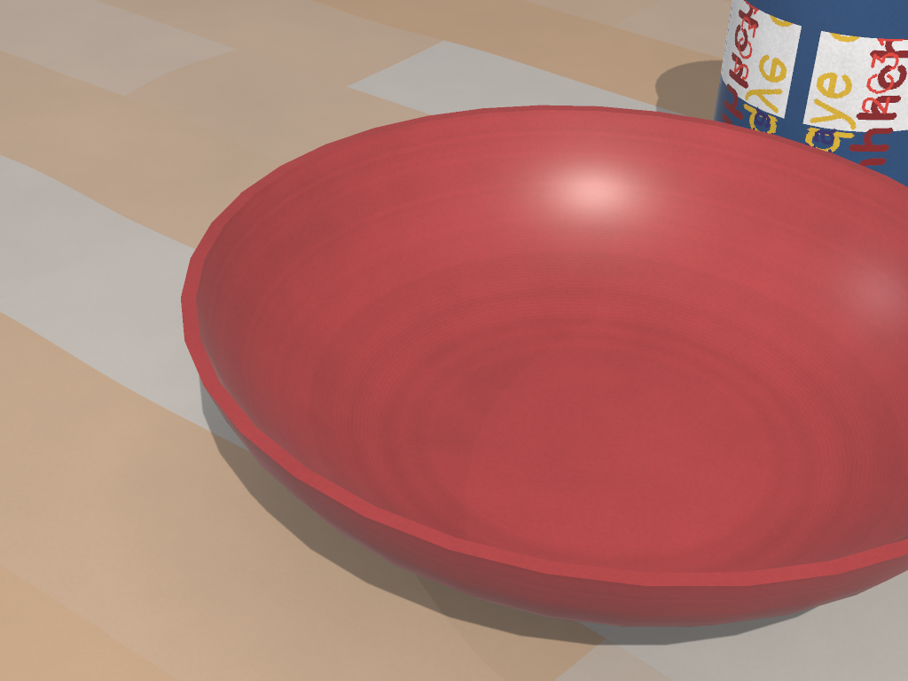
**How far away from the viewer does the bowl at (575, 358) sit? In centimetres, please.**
I'd estimate 32.7 centimetres.

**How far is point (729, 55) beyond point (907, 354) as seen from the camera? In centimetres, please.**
About 6.0 centimetres.

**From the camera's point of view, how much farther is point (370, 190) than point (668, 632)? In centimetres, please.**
My estimate is 7.5 centimetres.

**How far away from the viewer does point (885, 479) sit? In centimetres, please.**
Estimated at 27.9 centimetres.

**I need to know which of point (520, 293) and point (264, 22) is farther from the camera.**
That would be point (264, 22).

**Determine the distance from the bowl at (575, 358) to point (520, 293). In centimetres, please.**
It comes to 2.6 centimetres.

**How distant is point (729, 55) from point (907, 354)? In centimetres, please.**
Roughly 10.4 centimetres in a straight line.

